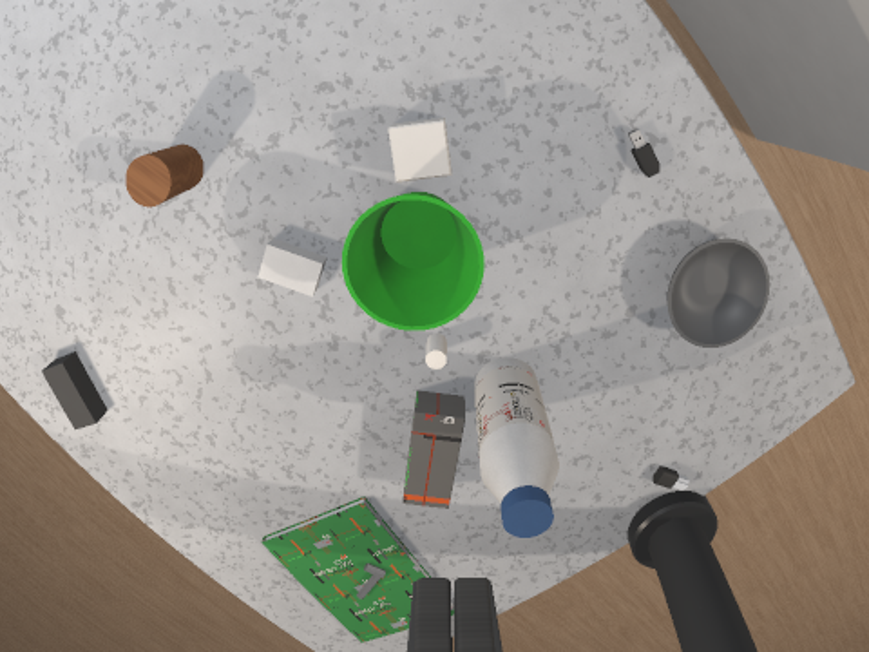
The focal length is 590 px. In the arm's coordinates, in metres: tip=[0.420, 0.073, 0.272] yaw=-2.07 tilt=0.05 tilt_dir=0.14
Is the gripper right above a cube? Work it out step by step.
Cube: pixel (420, 149)
Spot straight below the gripper: (449, 242)
Offset right in the picture: about -0.019 m
Offset up in the picture: about 0.070 m
Picture right, in the arm's axes = (cos(yaw), sin(yaw)) = (cos(-2.07), sin(-2.07)) = (-0.479, -0.878)
Picture up, in the arm's axes = (-sin(yaw), cos(yaw)) = (0.878, -0.479)
Move = offset right * picture right + offset up * picture up = -0.019 * (-0.479, -0.878) + 0.070 * (0.878, -0.479) = (0.071, -0.017) m
New position = tip + move = (0.420, 0.073) + (0.071, -0.017) = (0.491, 0.056) m
Distance to move = sqrt(0.071^2 + (-0.017)^2) = 0.073 m
Lined up (within 0.02 m)? 0.073 >= 0.02, so no
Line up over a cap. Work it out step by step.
Cap: pixel (437, 352)
Spot straight below the gripper: (449, 242)
Offset right in the picture: about -0.009 m
Offset up in the picture: about -0.074 m
Picture right, in the arm's axes = (cos(yaw), sin(yaw)) = (cos(-2.07), sin(-2.07)) = (-0.479, -0.878)
Picture up, in the arm's axes = (-sin(yaw), cos(yaw)) = (0.878, -0.479)
Move = offset right * picture right + offset up * picture up = -0.009 * (-0.479, -0.878) + (-0.074) * (0.878, -0.479) = (-0.061, 0.043) m
New position = tip + move = (0.420, 0.073) + (-0.061, 0.043) = (0.359, 0.116) m
Distance to move = sqrt((-0.061)^2 + 0.043^2) = 0.075 m
Lined up before the move (within 0.02 m)? 0.075 >= 0.02, so no
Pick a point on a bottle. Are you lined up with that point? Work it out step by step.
Bottle: pixel (516, 446)
Spot straight below the gripper: (449, 242)
Offset right in the picture: about 0.042 m
Offset up in the picture: about -0.096 m
Picture right, in the arm's axes = (cos(yaw), sin(yaw)) = (cos(-2.07), sin(-2.07)) = (-0.479, -0.878)
Picture up, in the arm's axes = (-sin(yaw), cos(yaw)) = (0.878, -0.479)
Move = offset right * picture right + offset up * picture up = 0.042 * (-0.479, -0.878) + (-0.096) * (0.878, -0.479) = (-0.104, 0.009) m
New position = tip + move = (0.420, 0.073) + (-0.104, 0.009) = (0.316, 0.082) m
Distance to move = sqrt((-0.104)^2 + 0.009^2) = 0.104 m
Lined up (within 0.02 m)? 0.104 >= 0.02, so no
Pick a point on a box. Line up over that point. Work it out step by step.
Box: pixel (433, 448)
Spot straight below the gripper: (449, 242)
Offset right in the picture: about -0.011 m
Offset up in the picture: about -0.155 m
Picture right, in the arm's axes = (cos(yaw), sin(yaw)) = (cos(-2.07), sin(-2.07)) = (-0.479, -0.878)
Picture up, in the arm's axes = (-sin(yaw), cos(yaw)) = (0.878, -0.479)
Move = offset right * picture right + offset up * picture up = -0.011 * (-0.479, -0.878) + (-0.155) * (0.878, -0.479) = (-0.131, 0.084) m
New position = tip + move = (0.420, 0.073) + (-0.131, 0.084) = (0.289, 0.157) m
Distance to move = sqrt((-0.131)^2 + 0.084^2) = 0.156 m
Lined up before the move (within 0.02 m)? 0.156 >= 0.02, so no
